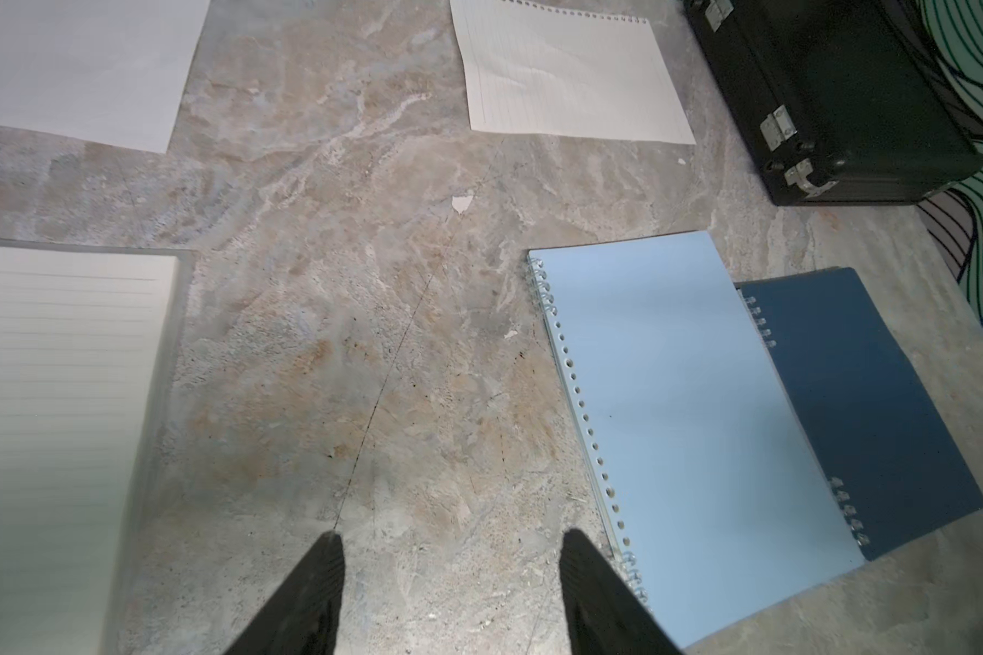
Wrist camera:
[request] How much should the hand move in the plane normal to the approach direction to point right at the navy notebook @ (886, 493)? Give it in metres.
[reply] The sideways and vertical offset from the gripper's axis to the navy notebook @ (886, 493) is 0.343 metres to the right and 0.148 metres down.
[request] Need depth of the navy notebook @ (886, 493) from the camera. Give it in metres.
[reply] The navy notebook @ (886, 493) sits 0.289 metres from the camera.
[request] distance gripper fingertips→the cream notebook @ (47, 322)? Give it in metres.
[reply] The gap from the gripper tips to the cream notebook @ (47, 322) is around 0.278 metres.
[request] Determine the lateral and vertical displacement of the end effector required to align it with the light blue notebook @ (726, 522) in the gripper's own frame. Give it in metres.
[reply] The sideways and vertical offset from the gripper's axis to the light blue notebook @ (726, 522) is 0.195 metres to the right and 0.143 metres down.
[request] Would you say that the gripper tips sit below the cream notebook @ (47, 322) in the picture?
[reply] Yes.
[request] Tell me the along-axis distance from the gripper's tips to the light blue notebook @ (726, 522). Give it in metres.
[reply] The fingertips would draw level with the light blue notebook @ (726, 522) after a forward move of 0.113 metres.
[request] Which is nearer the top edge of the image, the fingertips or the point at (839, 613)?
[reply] The fingertips are nearer the top of the image than the point at (839, 613).
